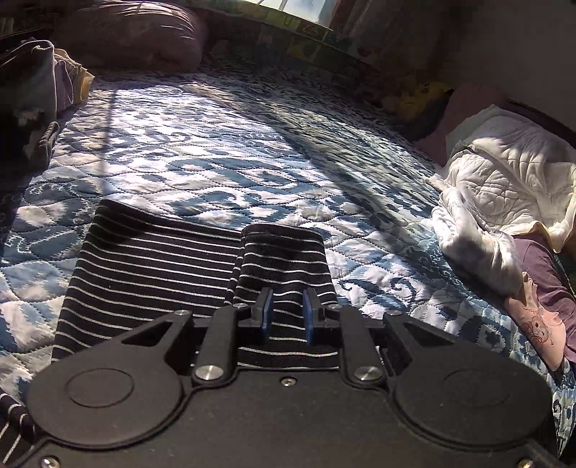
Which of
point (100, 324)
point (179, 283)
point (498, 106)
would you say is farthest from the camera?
point (498, 106)

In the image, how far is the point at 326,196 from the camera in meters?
0.419

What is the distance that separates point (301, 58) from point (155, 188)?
4.920ft

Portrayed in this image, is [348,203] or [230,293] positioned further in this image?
[348,203]

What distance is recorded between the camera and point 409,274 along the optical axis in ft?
1.118

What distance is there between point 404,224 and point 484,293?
0.206 meters

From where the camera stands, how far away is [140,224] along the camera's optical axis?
230mm

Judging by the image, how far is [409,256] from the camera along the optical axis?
38.1cm

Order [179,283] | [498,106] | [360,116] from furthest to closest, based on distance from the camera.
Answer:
[360,116], [498,106], [179,283]

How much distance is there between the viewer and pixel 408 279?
33.1 centimetres

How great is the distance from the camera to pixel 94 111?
0.420 meters

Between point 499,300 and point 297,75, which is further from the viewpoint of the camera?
point 297,75

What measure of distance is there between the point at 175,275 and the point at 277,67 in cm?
157.4

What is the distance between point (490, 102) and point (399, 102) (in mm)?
725

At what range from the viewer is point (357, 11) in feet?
3.884

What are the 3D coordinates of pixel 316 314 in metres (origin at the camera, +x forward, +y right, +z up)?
(0.111, 0.012, -0.035)

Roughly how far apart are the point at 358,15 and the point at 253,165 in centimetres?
151.5

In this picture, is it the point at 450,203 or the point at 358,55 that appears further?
the point at 358,55

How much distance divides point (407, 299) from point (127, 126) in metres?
0.530

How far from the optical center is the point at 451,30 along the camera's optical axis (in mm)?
1233

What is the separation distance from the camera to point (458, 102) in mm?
1070

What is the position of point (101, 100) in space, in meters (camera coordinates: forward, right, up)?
(0.478, -0.461, 0.322)

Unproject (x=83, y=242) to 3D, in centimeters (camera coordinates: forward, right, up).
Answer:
(18.3, -17.9, -0.9)
